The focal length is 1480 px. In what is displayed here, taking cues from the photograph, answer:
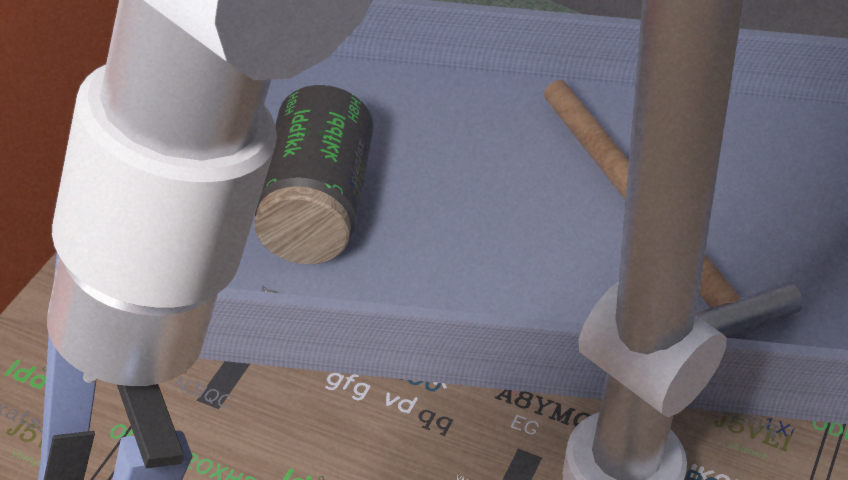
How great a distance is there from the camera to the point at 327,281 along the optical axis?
1.23m

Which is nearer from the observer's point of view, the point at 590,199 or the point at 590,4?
the point at 590,199

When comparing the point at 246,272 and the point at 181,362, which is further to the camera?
the point at 246,272

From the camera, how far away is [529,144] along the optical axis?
53.68 inches

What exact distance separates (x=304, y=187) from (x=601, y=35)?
363 millimetres

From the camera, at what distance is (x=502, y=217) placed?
129.4cm

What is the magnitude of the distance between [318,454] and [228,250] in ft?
2.10

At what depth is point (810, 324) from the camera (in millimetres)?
1219

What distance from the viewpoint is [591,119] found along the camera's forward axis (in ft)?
4.44

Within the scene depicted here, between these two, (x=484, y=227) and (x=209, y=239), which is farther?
(x=484, y=227)

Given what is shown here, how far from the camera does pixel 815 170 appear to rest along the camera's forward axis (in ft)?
4.44

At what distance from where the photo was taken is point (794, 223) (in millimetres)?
1303

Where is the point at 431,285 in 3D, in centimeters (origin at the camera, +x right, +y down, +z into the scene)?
(0.6, 3.8, 123.3)

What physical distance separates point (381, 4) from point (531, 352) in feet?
1.39

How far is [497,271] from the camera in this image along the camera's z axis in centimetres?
124.7

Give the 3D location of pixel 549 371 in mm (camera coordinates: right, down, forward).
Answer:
(97, 102, 1140)

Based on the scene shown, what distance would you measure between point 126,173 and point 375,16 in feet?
3.17
